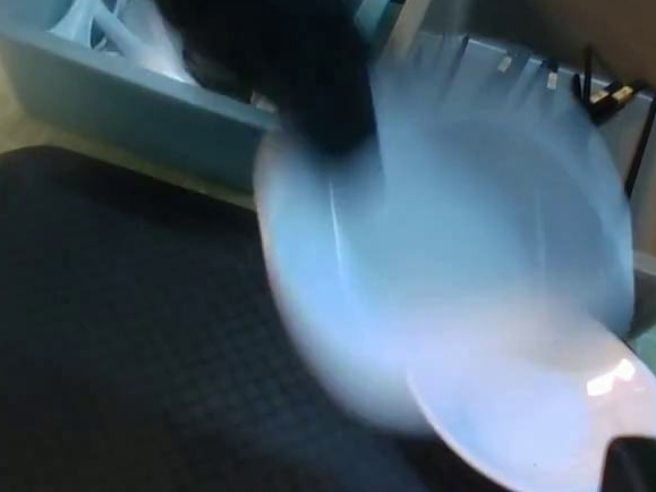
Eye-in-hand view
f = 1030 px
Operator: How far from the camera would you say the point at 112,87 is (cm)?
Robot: Maybe 55.7 centimetres.
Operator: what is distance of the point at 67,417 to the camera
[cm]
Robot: Approximately 50.4 centimetres.
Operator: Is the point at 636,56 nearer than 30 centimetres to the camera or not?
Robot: No
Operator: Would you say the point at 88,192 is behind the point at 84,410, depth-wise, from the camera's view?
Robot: Yes
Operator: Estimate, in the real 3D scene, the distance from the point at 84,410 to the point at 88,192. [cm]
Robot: 15.2 centimetres or so.
